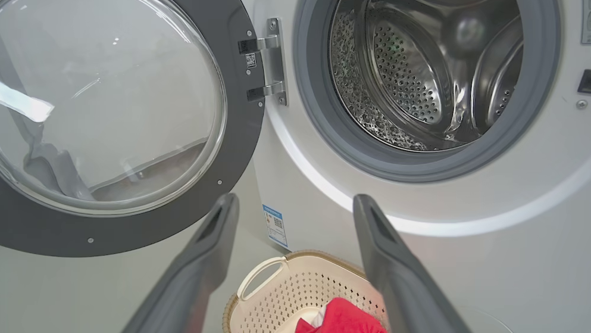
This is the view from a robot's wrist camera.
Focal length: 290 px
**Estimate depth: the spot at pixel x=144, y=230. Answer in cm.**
~39.5 centimetres

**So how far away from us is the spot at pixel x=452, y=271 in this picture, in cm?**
~39.7 centimetres

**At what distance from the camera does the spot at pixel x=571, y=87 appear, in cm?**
~25.9 centimetres

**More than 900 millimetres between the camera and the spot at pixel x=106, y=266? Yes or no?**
no

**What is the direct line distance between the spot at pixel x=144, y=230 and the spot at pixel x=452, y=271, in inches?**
~16.7 inches

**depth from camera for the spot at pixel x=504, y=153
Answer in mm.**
~317 millimetres

